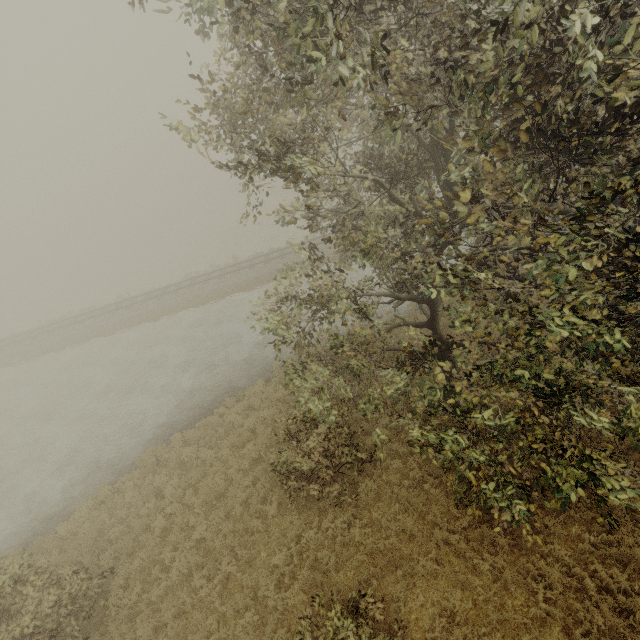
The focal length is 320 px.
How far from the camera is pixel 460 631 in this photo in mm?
7016

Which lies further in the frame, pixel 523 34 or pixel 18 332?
pixel 18 332

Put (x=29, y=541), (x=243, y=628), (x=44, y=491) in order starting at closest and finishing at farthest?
(x=243, y=628) → (x=29, y=541) → (x=44, y=491)

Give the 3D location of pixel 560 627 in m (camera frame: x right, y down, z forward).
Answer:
(5.30, 6.78, 7.05)

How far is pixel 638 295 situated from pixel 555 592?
7.42 metres

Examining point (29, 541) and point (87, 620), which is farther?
point (29, 541)

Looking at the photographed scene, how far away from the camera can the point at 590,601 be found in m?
6.94

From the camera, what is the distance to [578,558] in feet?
25.9

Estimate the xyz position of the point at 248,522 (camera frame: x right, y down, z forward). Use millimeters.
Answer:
(-2304, 6526, 10312)

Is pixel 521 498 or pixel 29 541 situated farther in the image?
pixel 29 541

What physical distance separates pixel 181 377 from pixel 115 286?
2573 centimetres

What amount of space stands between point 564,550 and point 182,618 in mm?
10326

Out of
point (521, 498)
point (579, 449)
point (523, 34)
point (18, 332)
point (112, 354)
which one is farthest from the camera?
point (18, 332)

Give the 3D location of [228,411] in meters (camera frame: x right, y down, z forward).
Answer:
(-4.24, 4.24, 14.81)

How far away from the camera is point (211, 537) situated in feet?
34.1

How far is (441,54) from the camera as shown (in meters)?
4.45

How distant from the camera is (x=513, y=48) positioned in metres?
4.08

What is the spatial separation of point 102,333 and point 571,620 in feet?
102

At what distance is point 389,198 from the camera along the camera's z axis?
8.48m

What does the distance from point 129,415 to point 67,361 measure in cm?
1219
